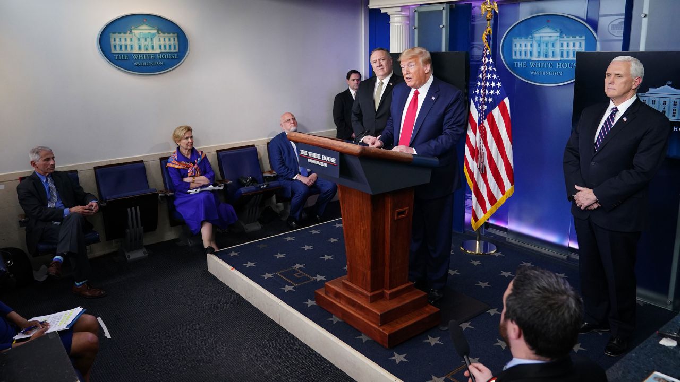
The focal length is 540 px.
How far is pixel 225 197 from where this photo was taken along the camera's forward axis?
6547 mm

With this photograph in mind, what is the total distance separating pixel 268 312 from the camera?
172 inches

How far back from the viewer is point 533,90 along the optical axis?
17.6 ft

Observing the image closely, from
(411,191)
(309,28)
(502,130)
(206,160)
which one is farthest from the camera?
(309,28)

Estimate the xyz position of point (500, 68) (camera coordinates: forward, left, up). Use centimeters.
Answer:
(562, -167, 129)

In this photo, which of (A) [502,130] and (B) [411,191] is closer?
(B) [411,191]

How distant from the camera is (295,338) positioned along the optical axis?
400 centimetres

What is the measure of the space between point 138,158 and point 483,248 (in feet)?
12.8

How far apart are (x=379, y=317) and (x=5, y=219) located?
4.00 meters

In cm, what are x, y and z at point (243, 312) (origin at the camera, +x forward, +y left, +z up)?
(444, 80, -100)

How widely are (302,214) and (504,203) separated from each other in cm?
240

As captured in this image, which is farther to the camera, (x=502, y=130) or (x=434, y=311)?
(x=502, y=130)

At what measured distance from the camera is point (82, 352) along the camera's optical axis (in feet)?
9.95

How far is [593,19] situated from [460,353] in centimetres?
414

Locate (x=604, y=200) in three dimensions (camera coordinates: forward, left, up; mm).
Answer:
(3475, -1706, -60)

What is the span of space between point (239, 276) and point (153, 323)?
81cm

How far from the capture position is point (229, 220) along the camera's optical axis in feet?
19.7

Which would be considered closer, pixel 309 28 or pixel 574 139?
pixel 574 139

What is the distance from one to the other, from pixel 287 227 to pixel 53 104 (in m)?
2.86

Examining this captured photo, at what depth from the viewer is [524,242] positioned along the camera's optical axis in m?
5.63

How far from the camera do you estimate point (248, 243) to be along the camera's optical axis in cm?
579

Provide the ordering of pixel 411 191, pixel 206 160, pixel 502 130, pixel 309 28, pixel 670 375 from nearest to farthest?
pixel 670 375 → pixel 411 191 → pixel 502 130 → pixel 206 160 → pixel 309 28

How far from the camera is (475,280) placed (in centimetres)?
472
